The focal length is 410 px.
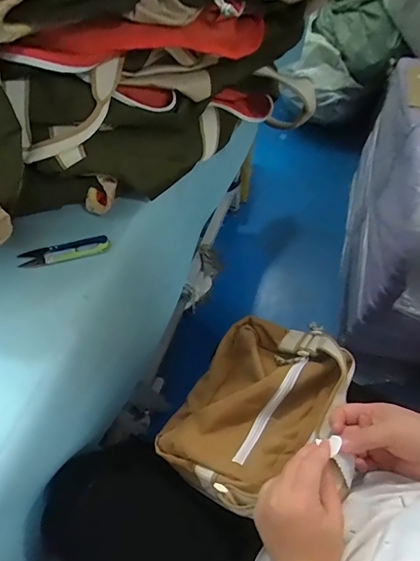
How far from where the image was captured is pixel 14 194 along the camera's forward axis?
50.3 cm

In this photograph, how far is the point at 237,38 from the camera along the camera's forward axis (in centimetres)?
50.4

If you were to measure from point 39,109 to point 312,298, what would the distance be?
3.957 ft

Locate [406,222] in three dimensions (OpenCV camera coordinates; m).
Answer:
(0.386, -0.114, 0.802)

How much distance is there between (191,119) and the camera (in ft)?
1.762

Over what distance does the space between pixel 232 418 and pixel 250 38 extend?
49.5 centimetres

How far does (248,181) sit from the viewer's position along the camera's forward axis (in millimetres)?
1492

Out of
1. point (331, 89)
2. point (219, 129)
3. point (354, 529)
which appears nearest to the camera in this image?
point (354, 529)

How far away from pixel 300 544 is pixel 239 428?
0.670 feet

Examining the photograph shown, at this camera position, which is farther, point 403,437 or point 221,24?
point 221,24

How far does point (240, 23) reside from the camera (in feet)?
1.669

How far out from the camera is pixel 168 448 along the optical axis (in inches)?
21.40

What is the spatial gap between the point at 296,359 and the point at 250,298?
2.856 feet

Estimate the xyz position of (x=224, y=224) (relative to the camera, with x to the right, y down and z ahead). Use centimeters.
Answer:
(5.2, -19.8, 144.8)

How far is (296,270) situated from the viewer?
4.951 ft

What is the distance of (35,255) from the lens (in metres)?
0.526

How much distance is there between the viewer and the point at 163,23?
1.512 ft

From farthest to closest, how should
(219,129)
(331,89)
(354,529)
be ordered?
(331,89)
(219,129)
(354,529)

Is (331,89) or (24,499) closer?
(24,499)

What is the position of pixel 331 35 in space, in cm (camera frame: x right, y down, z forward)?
(41.3, -82.9, 138.7)

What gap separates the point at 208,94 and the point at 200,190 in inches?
22.75

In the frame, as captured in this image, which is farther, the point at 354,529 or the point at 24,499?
the point at 24,499

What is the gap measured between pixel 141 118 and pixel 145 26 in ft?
0.318
